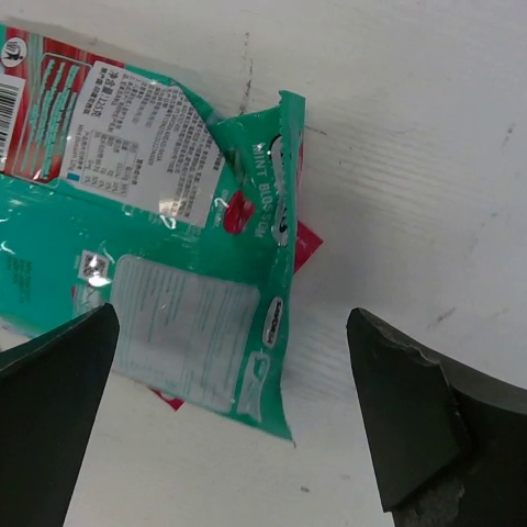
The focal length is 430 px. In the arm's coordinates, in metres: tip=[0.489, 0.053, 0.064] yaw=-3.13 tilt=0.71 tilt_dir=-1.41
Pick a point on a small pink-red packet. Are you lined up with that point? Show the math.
Small pink-red packet: pixel (305, 244)
Where the gripper would land if lowered straight down: (240, 301)
Error right in the image: about 0.024 m
Error up in the image: about 0.022 m
Image right, in the arm's axes = (cos(yaw), sin(yaw)) = (cos(-3.13), sin(-3.13)) = (-1.000, -0.012)
Image up, in the arm's axes = (-sin(yaw), cos(yaw)) = (0.012, -1.000)
Move = error right * image right + error up * image up = 0.024 * (-1.000, -0.012) + 0.022 * (0.012, -1.000) = (-0.024, -0.022) m
Goal = tip + move = (0.489, 0.053) + (-0.024, -0.022) = (0.465, 0.031) m
Length of the move = sqrt((-0.024)^2 + (-0.022)^2) = 0.033 m
Lined up (within 0.02 m)? 0.033 >= 0.02, so no
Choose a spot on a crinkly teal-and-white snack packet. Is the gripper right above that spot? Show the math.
Crinkly teal-and-white snack packet: pixel (129, 264)
Where the gripper would land if lowered straight down: (240, 301)
Error right in the image: about -0.043 m
Error up in the image: about 0.015 m
Image right, in the arm's axes = (cos(yaw), sin(yaw)) = (cos(-3.13), sin(-3.13)) = (-1.000, -0.012)
Image up, in the arm's axes = (-sin(yaw), cos(yaw)) = (0.012, -1.000)
Move = error right * image right + error up * image up = -0.043 * (-1.000, -0.012) + 0.015 * (0.012, -1.000) = (0.043, -0.014) m
Goal = tip + move = (0.489, 0.053) + (0.043, -0.014) = (0.532, 0.039) m
Length of the move = sqrt(0.043^2 + (-0.014)^2) = 0.045 m
Lined up (within 0.02 m)? 0.045 >= 0.02, so no
